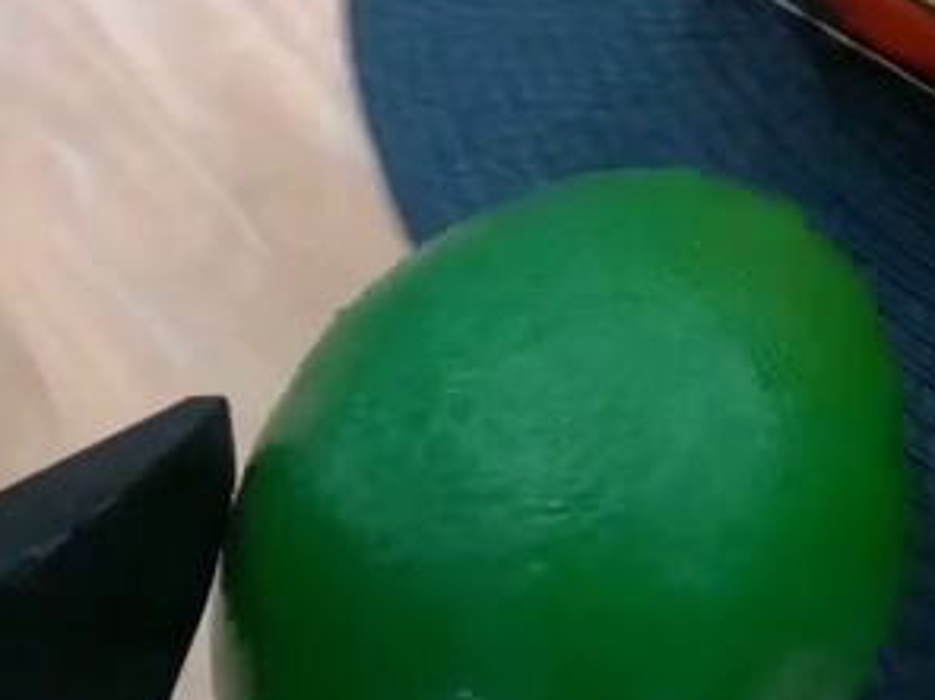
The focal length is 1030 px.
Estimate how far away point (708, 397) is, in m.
0.087
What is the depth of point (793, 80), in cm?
16.7
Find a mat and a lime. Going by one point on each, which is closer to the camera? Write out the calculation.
Mat: at (530, 33), depth ~ 18.4 cm
Lime: at (575, 489), depth ~ 8.3 cm
Compare the depths: 8.3 < 18.4
Closer to the camera: lime
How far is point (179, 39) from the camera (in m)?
0.208
